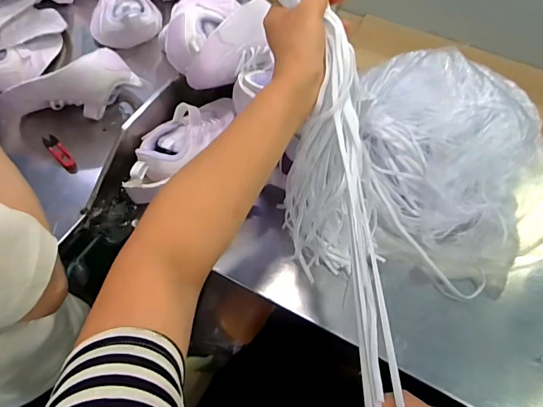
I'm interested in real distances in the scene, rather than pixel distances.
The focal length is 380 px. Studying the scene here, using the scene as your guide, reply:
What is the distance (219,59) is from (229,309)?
0.83 meters

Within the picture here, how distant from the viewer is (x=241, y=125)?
34.3cm

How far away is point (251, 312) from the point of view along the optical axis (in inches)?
45.02

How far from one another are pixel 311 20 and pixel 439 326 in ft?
1.37

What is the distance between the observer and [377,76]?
0.61 m

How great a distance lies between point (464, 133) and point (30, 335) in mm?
642

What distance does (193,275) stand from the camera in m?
0.33

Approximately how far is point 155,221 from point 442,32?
1.05 meters

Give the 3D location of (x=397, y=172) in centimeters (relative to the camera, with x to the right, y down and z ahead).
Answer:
(18.1, -4.5, 57.7)

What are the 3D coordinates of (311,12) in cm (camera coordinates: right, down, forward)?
(3.6, -17.6, 36.0)

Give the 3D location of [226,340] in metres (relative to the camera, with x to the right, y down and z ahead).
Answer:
(-0.138, 0.417, 1.162)

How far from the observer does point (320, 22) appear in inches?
14.35

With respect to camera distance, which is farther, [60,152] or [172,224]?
[60,152]

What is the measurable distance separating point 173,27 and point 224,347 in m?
0.90

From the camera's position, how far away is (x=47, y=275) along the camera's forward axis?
0.33 metres

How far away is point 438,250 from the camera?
584 mm

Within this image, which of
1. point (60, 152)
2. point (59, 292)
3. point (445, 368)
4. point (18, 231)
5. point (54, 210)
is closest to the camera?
point (18, 231)

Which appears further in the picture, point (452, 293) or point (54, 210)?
point (54, 210)

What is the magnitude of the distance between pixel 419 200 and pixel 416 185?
2.4 cm

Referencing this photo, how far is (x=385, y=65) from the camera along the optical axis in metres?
0.62

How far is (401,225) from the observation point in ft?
1.93

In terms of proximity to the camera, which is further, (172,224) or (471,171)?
(471,171)

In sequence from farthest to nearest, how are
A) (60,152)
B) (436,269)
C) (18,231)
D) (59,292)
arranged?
(60,152) > (436,269) > (59,292) > (18,231)
